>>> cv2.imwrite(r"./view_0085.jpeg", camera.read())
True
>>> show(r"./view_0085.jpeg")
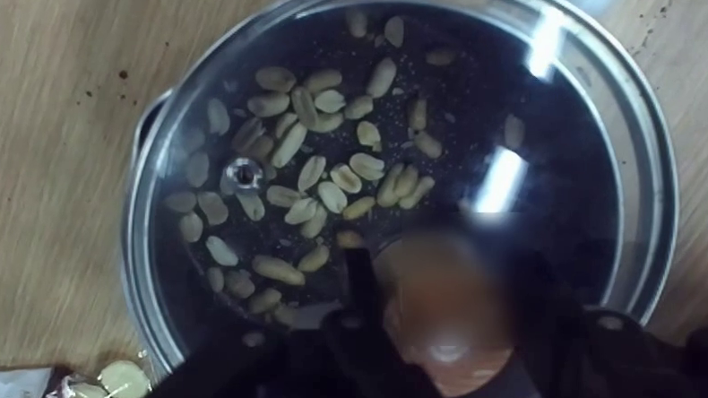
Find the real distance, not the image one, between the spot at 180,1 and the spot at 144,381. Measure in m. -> 0.166 m.
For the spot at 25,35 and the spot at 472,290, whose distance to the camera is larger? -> The spot at 25,35.
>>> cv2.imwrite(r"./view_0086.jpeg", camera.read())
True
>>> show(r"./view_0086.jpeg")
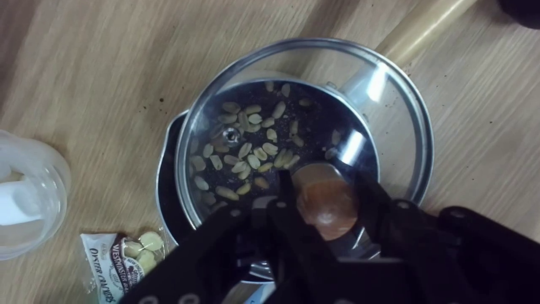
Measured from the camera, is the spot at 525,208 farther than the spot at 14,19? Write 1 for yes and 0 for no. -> 1
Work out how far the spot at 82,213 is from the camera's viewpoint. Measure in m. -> 0.291 m.
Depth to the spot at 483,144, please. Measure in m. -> 0.326 m.
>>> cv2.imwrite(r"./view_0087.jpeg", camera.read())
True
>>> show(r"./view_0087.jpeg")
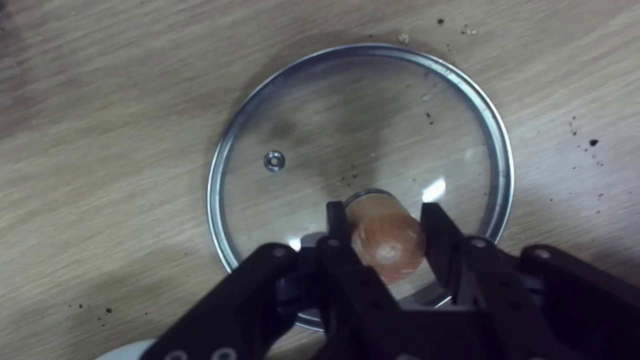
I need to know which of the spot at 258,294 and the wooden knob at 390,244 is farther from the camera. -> The wooden knob at 390,244.
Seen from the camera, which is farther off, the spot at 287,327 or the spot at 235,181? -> The spot at 235,181.
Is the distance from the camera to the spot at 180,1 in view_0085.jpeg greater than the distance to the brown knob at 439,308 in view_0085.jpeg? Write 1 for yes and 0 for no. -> 1
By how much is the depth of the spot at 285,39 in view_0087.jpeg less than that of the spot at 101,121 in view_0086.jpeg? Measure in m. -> 0.091 m.
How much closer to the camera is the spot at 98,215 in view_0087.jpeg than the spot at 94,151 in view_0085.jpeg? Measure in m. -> 0.068 m.
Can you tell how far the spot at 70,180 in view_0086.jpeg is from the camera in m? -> 0.259 m.
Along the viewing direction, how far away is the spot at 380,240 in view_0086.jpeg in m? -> 0.137 m.
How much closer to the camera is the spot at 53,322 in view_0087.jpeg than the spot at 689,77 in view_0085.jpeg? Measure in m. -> 0.073 m.
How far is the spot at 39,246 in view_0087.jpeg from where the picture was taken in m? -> 0.200 m.
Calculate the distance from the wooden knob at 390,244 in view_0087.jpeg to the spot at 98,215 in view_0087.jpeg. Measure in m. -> 0.156 m.
